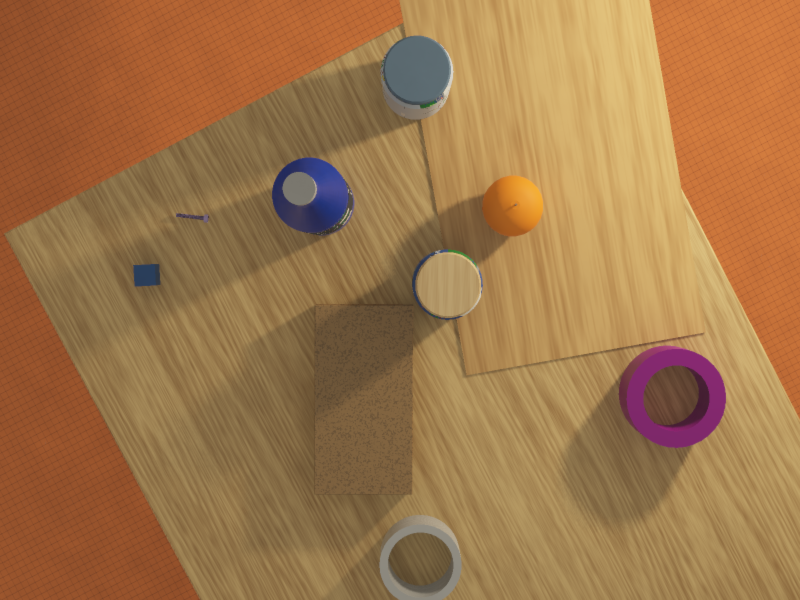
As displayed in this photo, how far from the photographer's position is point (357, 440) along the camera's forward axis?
1319mm

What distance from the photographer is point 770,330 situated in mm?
2064

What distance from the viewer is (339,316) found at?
131.3cm

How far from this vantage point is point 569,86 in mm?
1334

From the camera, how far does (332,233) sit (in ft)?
4.386

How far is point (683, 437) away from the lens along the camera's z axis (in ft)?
4.279

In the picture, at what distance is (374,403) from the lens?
1.317 m

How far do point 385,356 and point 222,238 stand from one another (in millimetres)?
239

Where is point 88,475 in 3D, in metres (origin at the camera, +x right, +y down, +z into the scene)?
(-0.568, 0.320, 2.077)

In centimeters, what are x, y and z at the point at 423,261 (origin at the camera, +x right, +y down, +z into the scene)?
(2.6, -4.3, 126.0)

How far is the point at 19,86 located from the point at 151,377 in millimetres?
931

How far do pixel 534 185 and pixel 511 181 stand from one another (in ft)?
0.099

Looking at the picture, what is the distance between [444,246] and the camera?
1342mm

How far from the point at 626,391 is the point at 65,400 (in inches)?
45.69

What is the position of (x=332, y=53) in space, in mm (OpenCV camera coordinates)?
(-121, -443, 2046)

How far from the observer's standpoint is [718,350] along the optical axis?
1348 millimetres

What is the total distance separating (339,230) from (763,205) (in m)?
1.022

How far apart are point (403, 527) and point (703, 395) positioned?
0.382 m
